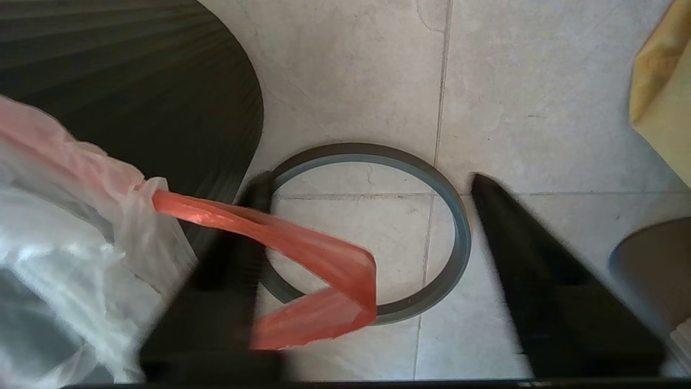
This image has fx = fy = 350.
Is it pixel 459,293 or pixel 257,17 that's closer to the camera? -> pixel 257,17
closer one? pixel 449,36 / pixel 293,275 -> pixel 449,36
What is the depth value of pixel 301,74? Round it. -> 0.29 m
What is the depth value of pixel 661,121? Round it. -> 0.25 m
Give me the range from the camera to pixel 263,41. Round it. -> 0.28 m
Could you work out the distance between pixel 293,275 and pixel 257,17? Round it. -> 0.30 m
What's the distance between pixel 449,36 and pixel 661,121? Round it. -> 0.17 m
